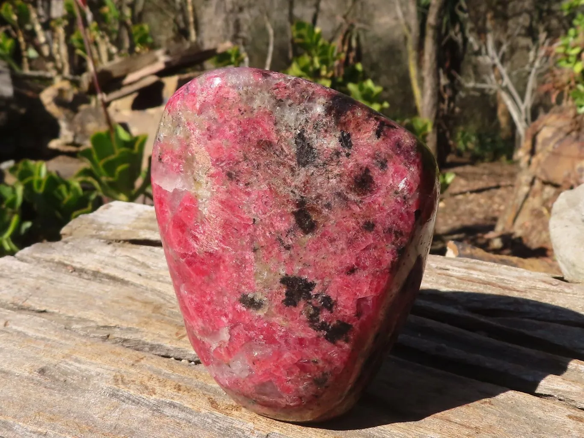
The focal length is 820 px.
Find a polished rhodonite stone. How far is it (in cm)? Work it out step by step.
Pixel: (289, 234)
Opposite edges: (257, 70), (324, 418)
Apparent size = √((324 − 257)² + (418 − 70)²) = 354 px
Physical size ≈ 11.8 cm
Distance from the camera = focal length × physical size / apparent size = 820 × 11.8 / 354 = 27.3 cm
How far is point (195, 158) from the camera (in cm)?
27.5
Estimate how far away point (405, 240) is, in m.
0.27
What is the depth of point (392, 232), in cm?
27.1
